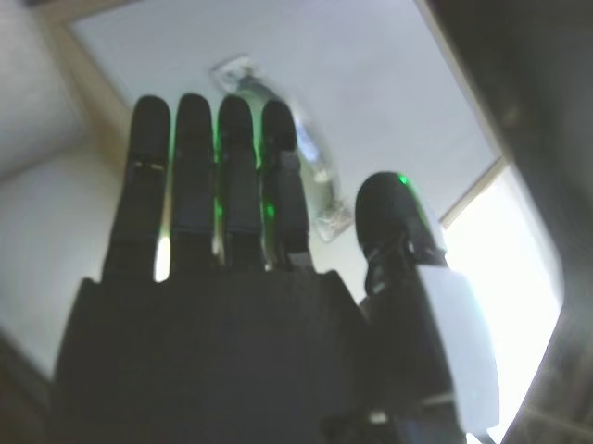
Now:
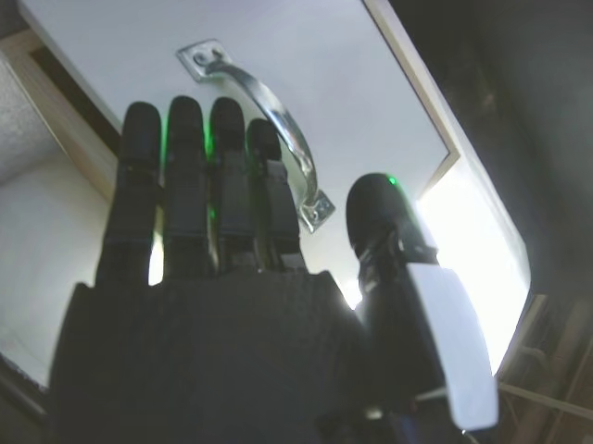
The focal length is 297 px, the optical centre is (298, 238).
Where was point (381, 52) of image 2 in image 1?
[433, 45]
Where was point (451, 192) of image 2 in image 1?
[486, 201]
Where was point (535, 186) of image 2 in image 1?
[572, 199]
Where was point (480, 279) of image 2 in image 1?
[511, 294]
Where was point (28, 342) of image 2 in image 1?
[44, 335]
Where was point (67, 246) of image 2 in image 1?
[89, 237]
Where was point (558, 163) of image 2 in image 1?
out of view
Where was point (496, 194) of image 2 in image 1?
[531, 206]
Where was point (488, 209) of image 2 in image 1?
[523, 221]
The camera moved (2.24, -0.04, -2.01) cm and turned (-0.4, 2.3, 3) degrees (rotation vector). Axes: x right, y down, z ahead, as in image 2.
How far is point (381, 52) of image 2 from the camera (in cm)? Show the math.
In image 1: (433, 45)
Lens distortion: too large to triangulate
Estimated depth ≈ 28.7 cm
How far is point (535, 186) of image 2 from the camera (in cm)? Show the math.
In image 1: (572, 199)
Lens distortion: too large to triangulate
Estimated depth ≈ 64.7 cm
